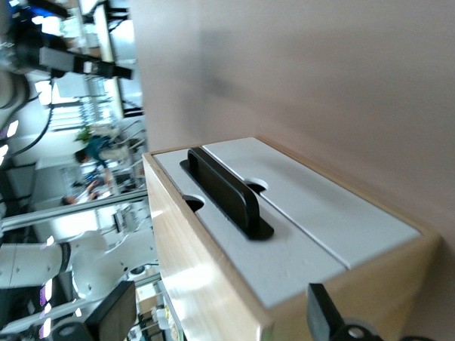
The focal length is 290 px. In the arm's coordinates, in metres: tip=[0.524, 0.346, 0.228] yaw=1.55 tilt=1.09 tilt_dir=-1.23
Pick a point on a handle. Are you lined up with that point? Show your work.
Handle: pixel (222, 192)
Where the gripper would land if it went straight down: (446, 192)
Gap right in the image ≈ -0.149 m
Gap up in the image ≈ -0.024 m
Image right, in the arm's axes = (cos(yaw), sin(yaw)) = (cos(1.55), sin(1.55)) = (0.021, 1.000)
Image up, in the arm's axes = (-sin(yaw), cos(yaw)) = (-1.000, 0.021)
Move = gap right × image right + gap up × image up = -0.149 × (0.021, 1.000) + (-0.024) × (-1.000, 0.021) = (0.021, -0.150) m
Goal = tip + move = (0.524, 0.346) + (0.021, -0.150) = (0.545, 0.196) m
Length of the move = √(0.021² + (-0.150)²) = 0.151 m
Lined up (within 0.02 m)? 0.151 ≥ 0.02, so no
